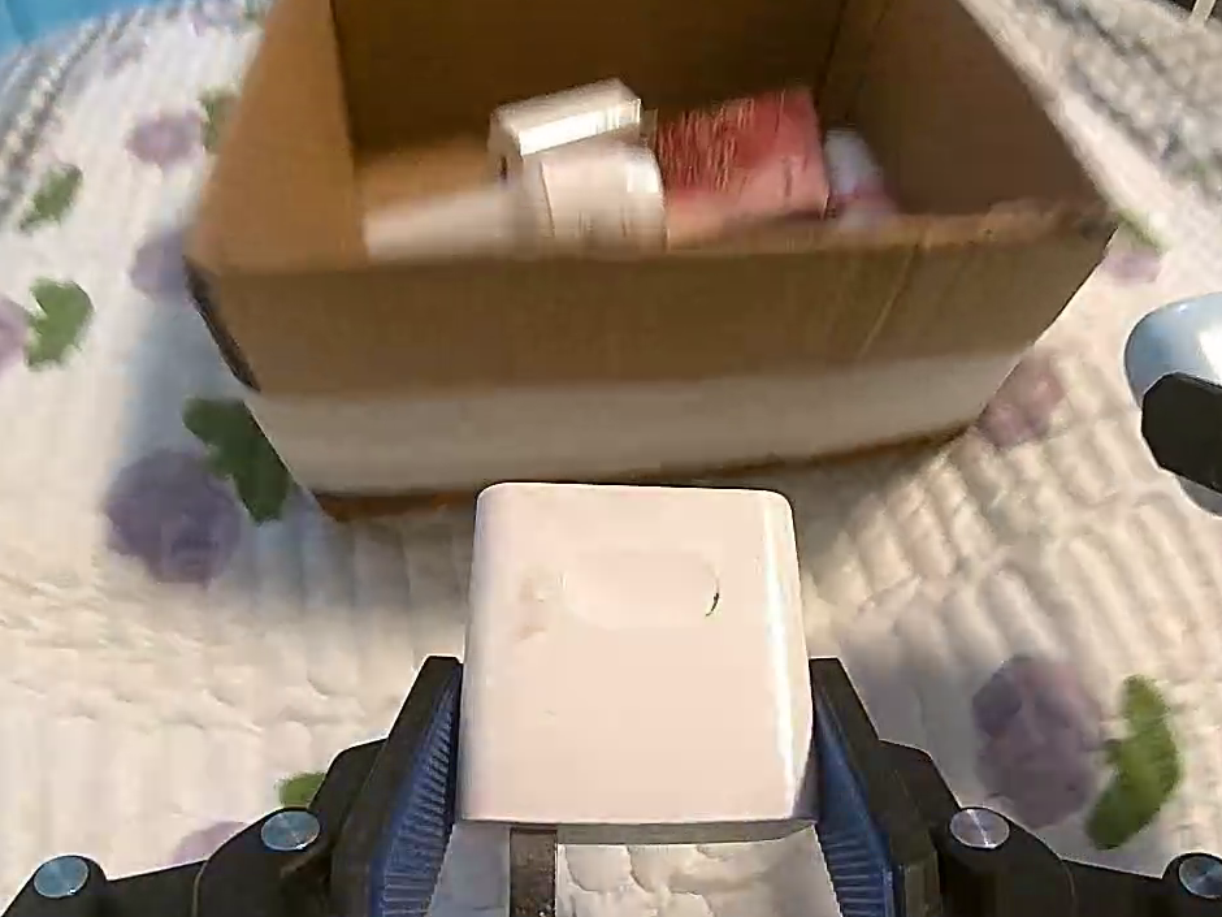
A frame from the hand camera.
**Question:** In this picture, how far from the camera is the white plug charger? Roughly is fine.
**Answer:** Around 0.10 m.

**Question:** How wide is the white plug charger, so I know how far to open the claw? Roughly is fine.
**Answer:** Approximately 0.04 m.

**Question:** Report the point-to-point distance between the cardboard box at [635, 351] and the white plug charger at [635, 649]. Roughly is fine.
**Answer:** My estimate is 0.10 m.

